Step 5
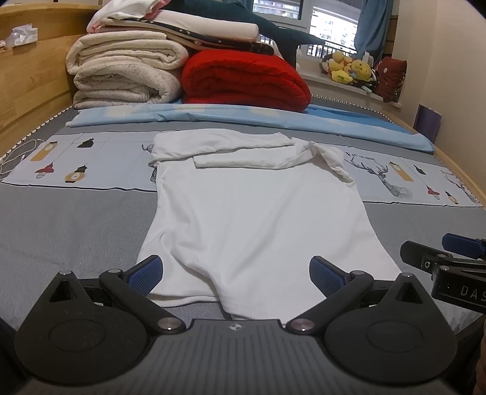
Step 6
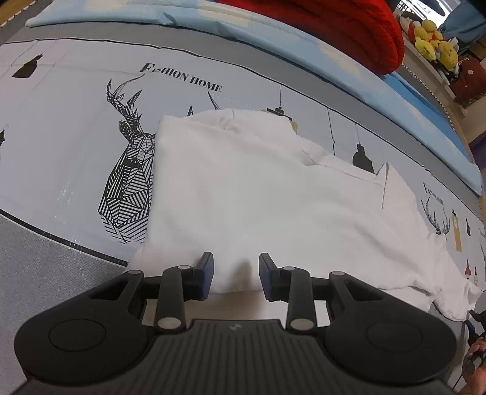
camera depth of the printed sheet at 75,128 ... 8.2 inches.
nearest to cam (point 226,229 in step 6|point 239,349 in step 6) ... Point 239,349 in step 6.
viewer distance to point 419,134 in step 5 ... 38.2 inches.
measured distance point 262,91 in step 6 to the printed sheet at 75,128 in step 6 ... 10.6 inches.
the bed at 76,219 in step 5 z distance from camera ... 13.9 inches.
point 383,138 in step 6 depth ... 15.7 inches.
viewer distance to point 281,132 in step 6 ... 10.4 inches.
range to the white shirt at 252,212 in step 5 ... 16.4 inches.
